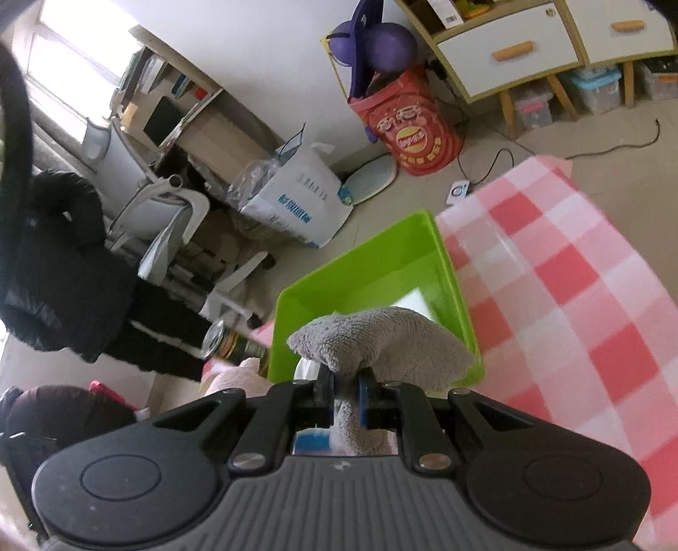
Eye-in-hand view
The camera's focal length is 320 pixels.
<question>If you stretched a string from the point at 234,331 straight to the point at 297,35, how long would it be? Reply in plain English.</question>
<answer>~104.8 cm</answer>
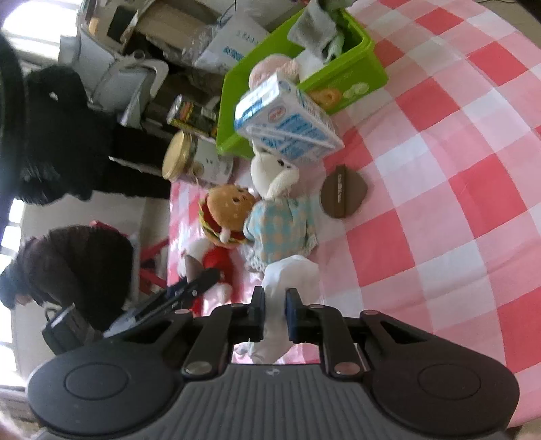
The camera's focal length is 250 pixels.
<question>If you stretched a string from the point at 133,215 straight to the point at 286,275, how long would it be? Reply in plain English.</question>
<answer>~190.7 cm</answer>
